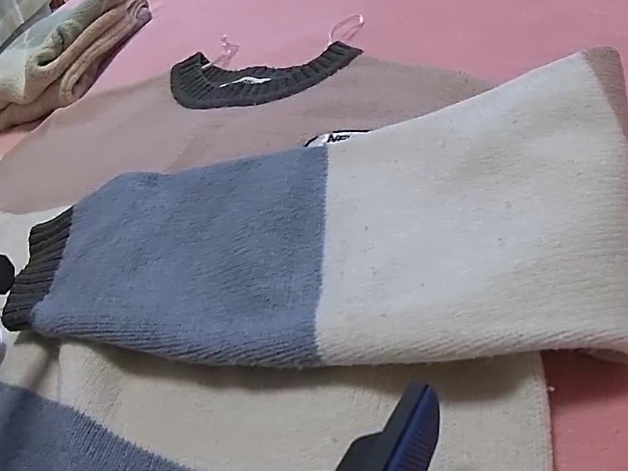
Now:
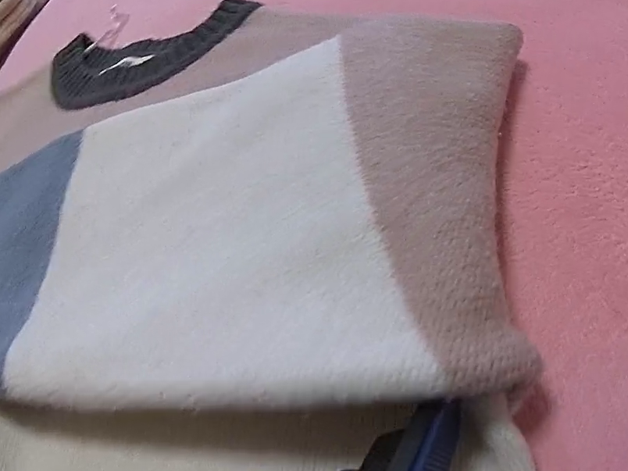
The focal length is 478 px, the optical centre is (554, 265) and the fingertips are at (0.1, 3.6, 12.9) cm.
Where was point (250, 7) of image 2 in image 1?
[354, 52]
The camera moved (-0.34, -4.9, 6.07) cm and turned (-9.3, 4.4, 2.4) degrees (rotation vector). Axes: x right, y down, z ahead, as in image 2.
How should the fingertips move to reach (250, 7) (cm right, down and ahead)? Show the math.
Match in image 1: (354, 52)
Lens distortion: too large to triangulate
Depth by eye: about 19.9 cm
Right of the camera: about -17.1 cm
Down from the camera: about -14.5 cm
From the fingertips = (right, down, depth) - fingertips = (-17.1, -14.5, 19.9) - (0.1, 3.6, 12.9) = (-17.2, -18.1, 7.0) cm
Is that point where the fingertips would close? no
